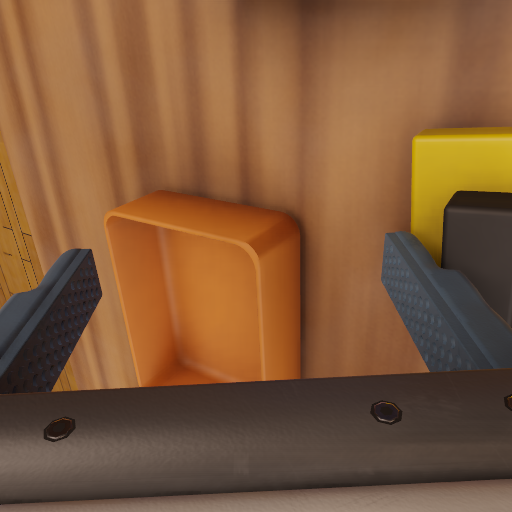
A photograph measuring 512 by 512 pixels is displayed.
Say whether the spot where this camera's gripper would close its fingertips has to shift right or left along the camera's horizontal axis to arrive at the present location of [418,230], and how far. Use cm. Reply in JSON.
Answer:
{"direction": "right", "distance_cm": 6.3}

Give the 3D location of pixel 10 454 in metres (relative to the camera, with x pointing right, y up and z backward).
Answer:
(-0.036, -0.029, -0.065)

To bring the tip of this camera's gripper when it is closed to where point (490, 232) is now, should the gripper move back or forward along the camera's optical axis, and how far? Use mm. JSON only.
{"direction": "back", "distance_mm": 34}

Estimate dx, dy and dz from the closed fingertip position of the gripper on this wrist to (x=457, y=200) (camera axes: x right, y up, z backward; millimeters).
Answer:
(67, 20, 27)

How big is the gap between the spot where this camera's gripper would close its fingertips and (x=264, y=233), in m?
0.023

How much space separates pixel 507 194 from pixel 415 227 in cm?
3.1

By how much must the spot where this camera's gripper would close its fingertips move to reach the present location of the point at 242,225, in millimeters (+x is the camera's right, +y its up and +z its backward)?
(0, 16, -22)

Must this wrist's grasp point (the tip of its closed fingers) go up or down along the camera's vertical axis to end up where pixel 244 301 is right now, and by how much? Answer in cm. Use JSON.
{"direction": "down", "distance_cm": 2.1}

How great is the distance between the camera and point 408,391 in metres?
0.073

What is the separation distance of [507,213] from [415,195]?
0.033 m

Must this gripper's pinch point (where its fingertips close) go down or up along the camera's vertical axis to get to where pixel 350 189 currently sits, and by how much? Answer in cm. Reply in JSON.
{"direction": "up", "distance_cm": 3.0}

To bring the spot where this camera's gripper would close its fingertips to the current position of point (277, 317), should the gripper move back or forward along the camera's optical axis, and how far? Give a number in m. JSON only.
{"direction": "forward", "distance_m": 0.032}

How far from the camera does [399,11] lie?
0.145m

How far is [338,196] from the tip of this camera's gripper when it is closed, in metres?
0.053

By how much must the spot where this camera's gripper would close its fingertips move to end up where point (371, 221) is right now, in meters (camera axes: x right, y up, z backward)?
(0.053, 0.017, -0.017)

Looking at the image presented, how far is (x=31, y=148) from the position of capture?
0.290 m

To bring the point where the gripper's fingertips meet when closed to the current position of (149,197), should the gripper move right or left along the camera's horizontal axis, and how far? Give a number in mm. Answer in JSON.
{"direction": "left", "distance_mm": 47}

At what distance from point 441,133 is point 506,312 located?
59 mm

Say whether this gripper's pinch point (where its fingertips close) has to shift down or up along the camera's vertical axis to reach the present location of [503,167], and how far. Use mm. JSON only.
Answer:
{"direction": "up", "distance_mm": 30}

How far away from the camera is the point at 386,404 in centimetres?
7.0
